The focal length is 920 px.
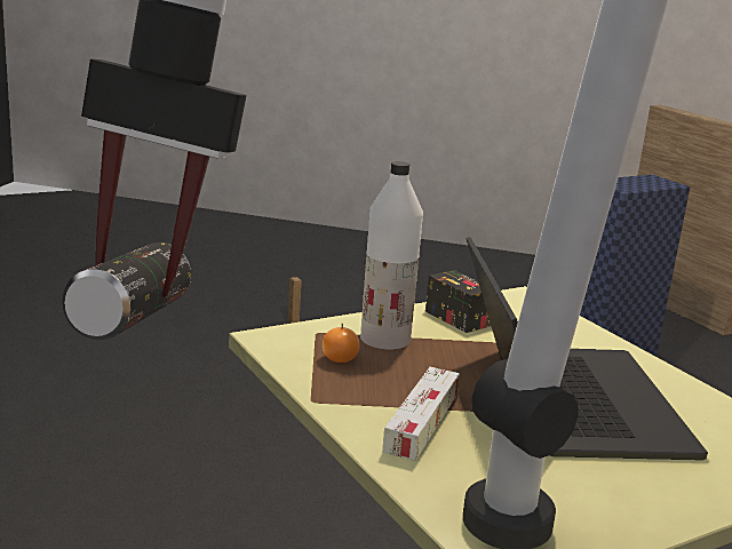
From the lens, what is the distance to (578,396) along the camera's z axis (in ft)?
4.651

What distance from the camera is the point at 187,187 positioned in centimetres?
70.5

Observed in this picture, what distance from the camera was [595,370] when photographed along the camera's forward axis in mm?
1514

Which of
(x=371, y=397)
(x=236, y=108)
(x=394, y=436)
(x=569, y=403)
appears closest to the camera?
(x=236, y=108)

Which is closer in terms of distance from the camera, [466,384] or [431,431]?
[431,431]

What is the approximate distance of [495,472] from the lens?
1.067m

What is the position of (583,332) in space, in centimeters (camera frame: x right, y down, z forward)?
(40.0, 10.6, 169.2)

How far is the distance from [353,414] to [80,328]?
0.712 metres

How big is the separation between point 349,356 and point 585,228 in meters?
0.594

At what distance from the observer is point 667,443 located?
130.3 centimetres

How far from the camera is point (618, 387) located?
146.0 cm

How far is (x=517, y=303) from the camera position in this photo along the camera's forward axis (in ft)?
5.914

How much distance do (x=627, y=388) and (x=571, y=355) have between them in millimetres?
130

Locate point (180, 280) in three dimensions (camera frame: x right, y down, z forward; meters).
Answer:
(-0.155, 0.005, 0.767)

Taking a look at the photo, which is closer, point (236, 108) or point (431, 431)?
point (236, 108)

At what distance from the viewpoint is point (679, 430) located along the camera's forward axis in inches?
52.76

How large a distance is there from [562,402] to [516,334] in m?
0.089

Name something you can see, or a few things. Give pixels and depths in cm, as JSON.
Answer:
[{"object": "can", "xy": [122, 291], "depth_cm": 66.7}, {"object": "box", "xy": [456, 301], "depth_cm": 165.5}, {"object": "laptop", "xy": [602, 394], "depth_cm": 143.1}, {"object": "bottle", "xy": [391, 263], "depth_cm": 150.6}]
